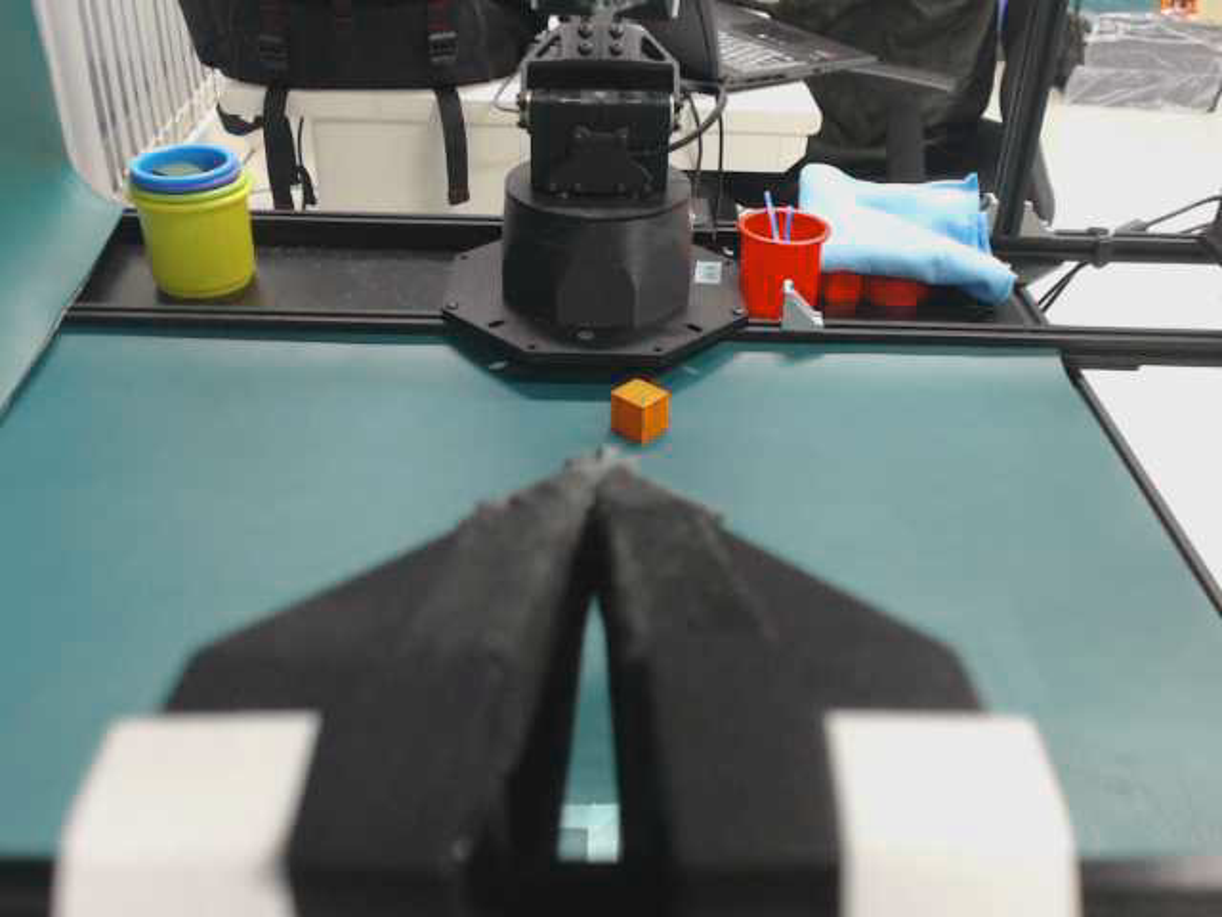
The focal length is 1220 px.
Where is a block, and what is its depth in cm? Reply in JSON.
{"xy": [640, 409], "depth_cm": 68.5}
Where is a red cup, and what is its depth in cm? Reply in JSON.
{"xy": [783, 260], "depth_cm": 79.7}
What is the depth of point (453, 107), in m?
1.290
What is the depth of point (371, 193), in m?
1.390
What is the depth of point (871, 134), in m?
1.724
